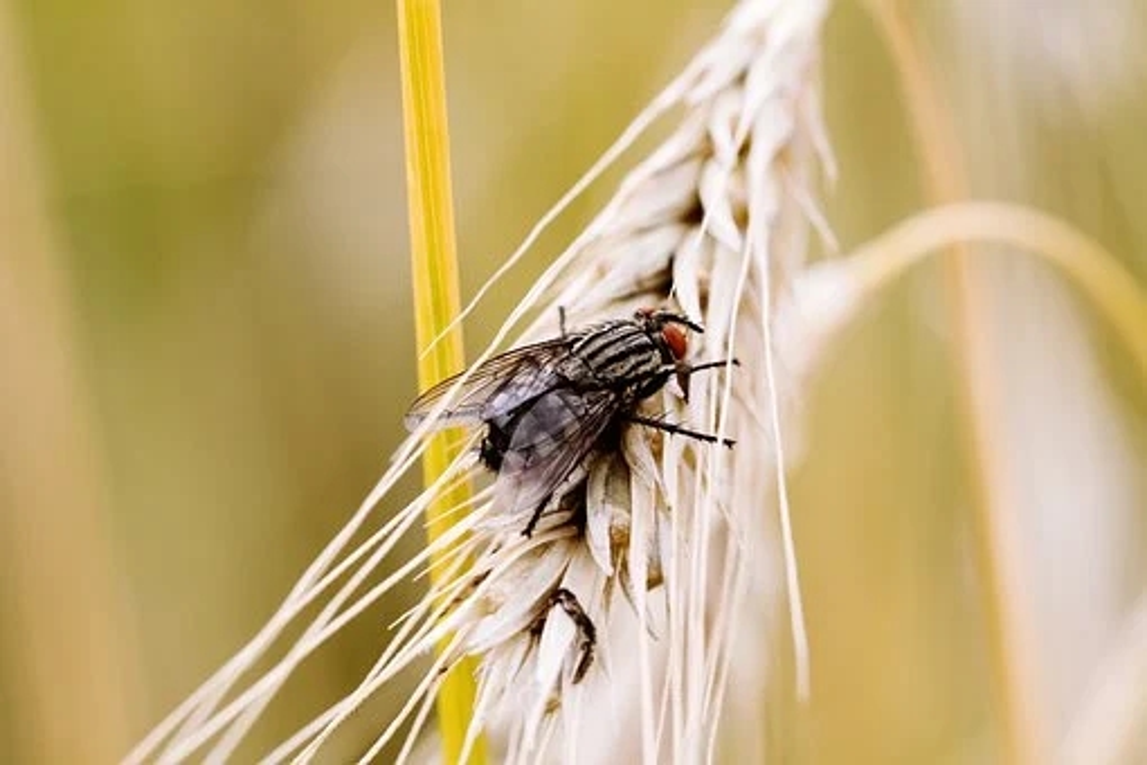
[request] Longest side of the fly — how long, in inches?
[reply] 0.5
